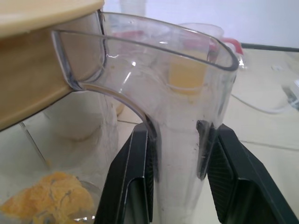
How much depth separates pixel 261,174 from pixel 35,196? (Unit: millimeters) Along the viewing axis, pixel 35,196 lies beyond pixel 261,174 by 68mm.
Measure how far pixel 245,203 and pixel 296,105 are from each other. (Unit: millimeters) The segment joining pixel 245,203 and pixel 296,105 has a length of 329mm.
is the camera less than 30mm away from pixel 72,85 no
